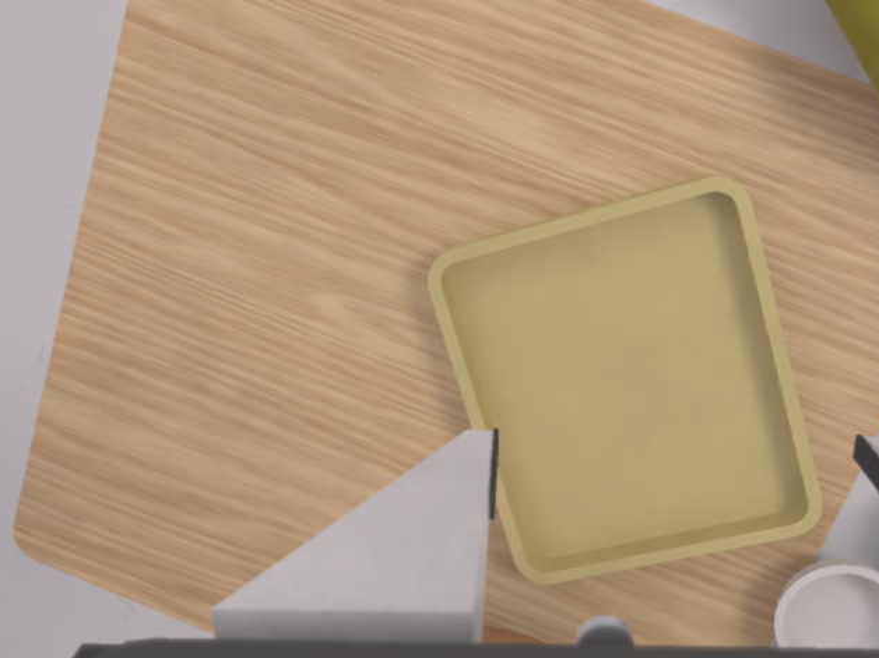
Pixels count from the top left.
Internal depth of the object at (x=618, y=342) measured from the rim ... 1.3 cm
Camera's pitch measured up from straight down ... 19°
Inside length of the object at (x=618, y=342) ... 13.8 cm
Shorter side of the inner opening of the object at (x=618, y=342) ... 11.9 cm
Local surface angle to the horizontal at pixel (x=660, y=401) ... 0°
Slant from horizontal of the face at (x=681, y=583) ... 0°
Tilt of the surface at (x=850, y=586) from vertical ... 90°
